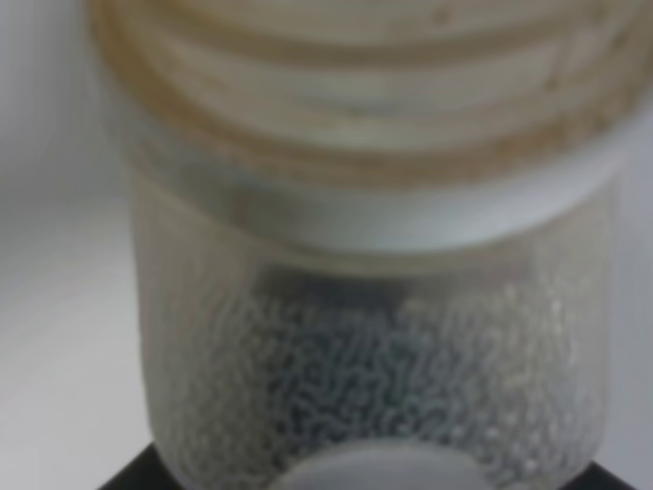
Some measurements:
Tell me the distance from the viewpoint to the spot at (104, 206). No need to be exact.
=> 21cm from the camera.
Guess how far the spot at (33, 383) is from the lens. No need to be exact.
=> Its depth is about 19cm.
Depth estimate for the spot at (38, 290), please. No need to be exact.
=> Looks like 19cm.
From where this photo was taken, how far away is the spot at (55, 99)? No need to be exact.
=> Estimated at 20cm.
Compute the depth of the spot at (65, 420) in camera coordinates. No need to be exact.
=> I'd estimate 19cm.
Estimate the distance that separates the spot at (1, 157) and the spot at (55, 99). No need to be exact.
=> Straight line: 3cm.
